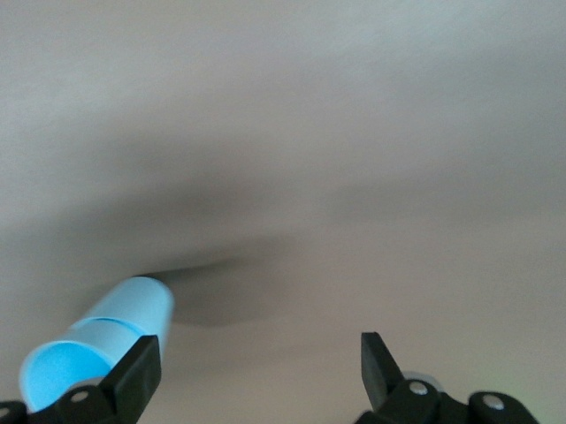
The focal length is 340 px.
left/right shift for the brighter cup: left by 0.11m
